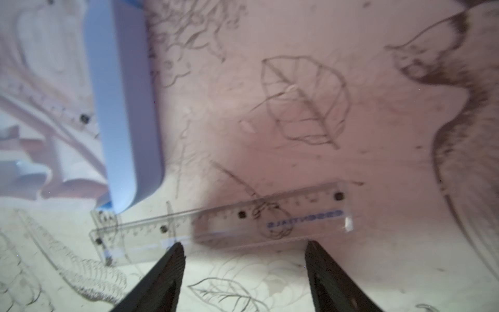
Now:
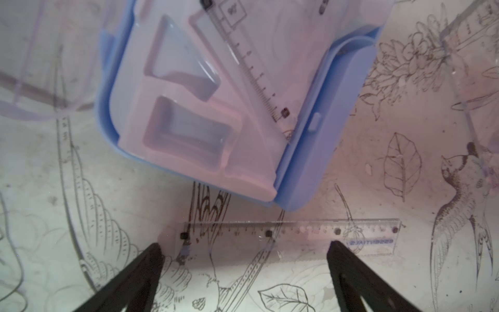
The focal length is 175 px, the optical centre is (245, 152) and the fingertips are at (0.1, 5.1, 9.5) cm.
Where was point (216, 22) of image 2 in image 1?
out of view
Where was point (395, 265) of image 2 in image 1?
[372, 242]
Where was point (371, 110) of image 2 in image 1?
[209, 53]
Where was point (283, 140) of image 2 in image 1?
[100, 144]
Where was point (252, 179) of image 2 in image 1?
[68, 194]
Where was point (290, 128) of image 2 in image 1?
[96, 129]
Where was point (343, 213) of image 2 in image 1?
[241, 191]
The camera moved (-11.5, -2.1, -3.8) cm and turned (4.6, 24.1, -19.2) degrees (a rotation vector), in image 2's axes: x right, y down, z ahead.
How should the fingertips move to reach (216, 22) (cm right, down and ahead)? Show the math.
Same point in image 1: out of view, so can't triangulate
Estimated depth ≈ 7.2 cm
Right of the camera ≈ -1.2 cm
Down from the camera ≈ -5.0 cm
Offset = (right, down, depth) - fingertips = (-1.2, -5.0, 7.2) - (0.1, 5.1, 9.5) = (-1.3, -10.1, -2.3) cm
If I closed now, would that point be between the fingertips? no
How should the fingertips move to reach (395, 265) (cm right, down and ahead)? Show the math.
Same point in image 1: (372, 242)
Lens distortion: small
Without the rotation = (372, 242) rotated by (-4.6, -24.1, 19.2) degrees = (254, 267)
Shift in x = 254 - 395 = -141 px
Pixels from centre = 254 - 245 = 9 px
Depth = (focal length * move right - pixels from centre * move ahead) / shift = (175 * (-11.5) - 9 * (-3.8)) / (-141) = (-2012.5 - (-34.2)) / (-141) = -1978.3 / (-141) = 14.0 cm
Right of the camera ≈ 12.0 cm
Down from the camera ≈ 8.4 cm
Offset = (right, down, depth) - fingertips = (12.0, 8.4, 14.0) - (0.1, 5.1, 9.5) = (11.9, 3.3, 4.5) cm
If I closed now, would that point be between the fingertips? no
